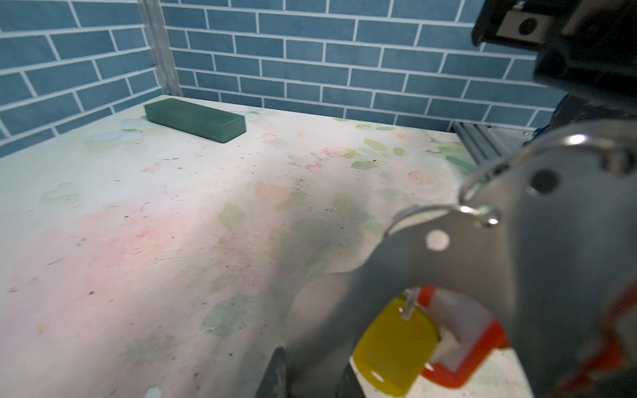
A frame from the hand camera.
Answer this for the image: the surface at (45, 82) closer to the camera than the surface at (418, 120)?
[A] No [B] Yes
B
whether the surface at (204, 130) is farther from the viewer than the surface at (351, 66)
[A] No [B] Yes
A
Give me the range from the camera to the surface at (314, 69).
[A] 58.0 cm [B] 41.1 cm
A
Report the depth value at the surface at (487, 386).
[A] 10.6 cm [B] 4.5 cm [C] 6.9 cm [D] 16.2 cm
D
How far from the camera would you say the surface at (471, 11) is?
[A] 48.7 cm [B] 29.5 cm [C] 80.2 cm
A
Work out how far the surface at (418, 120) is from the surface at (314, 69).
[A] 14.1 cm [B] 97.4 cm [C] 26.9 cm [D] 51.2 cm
C
